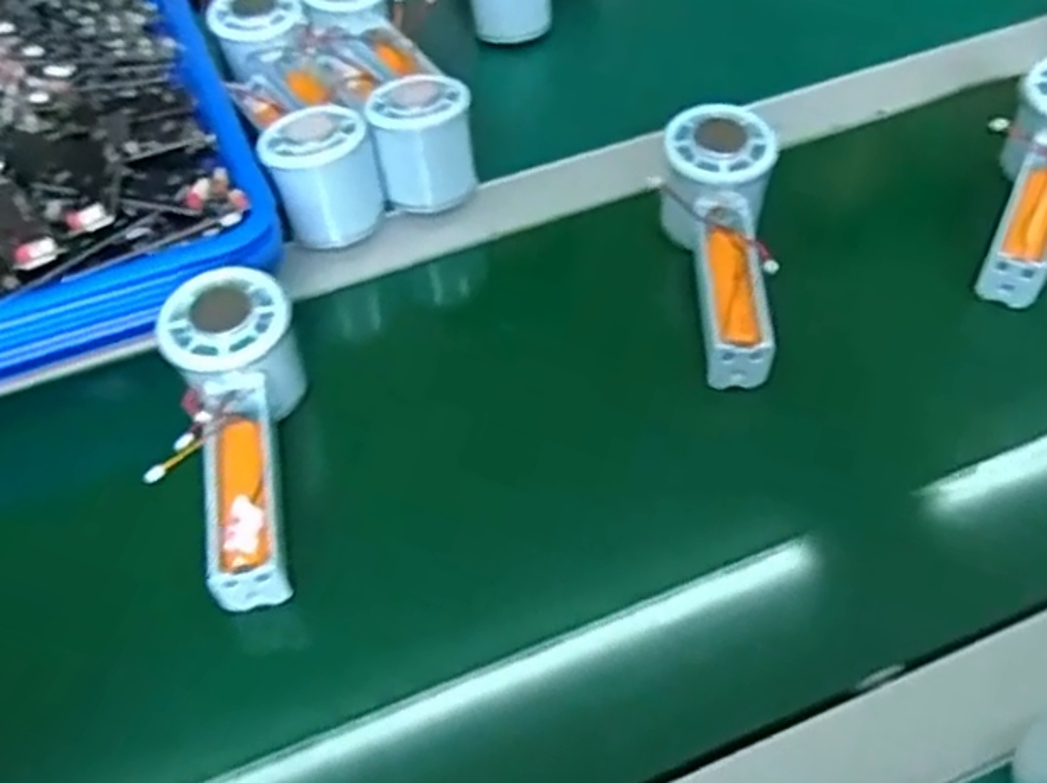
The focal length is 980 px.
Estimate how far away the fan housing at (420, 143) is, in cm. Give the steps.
Opposite edges: (420, 74), (420, 214)
Real span ≈ 8.0 cm
Span in pixels = 214 - 74 = 140 px
Distance from the camera = focal length × real span / span in pixels = 980 × 8.0 / 140 = 56.0 cm
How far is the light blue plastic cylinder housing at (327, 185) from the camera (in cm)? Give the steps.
Opposite edges: (297, 110), (356, 243)
Real span ≈ 8.0 cm
Span in pixels = √((356 - 297)² + (243 - 110)²) = 145 px
Distance from the camera = focal length × real span / span in pixels = 980 × 8.0 / 145 = 54.1 cm
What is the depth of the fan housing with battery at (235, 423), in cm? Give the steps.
Opposite edges: (211, 269), (279, 605)
Real span ≈ 15.4 cm
Span in pixels = √((279 - 211)² + (605 - 269)²) = 343 px
Distance from the camera = focal length × real span / span in pixels = 980 × 15.4 / 343 = 44.0 cm
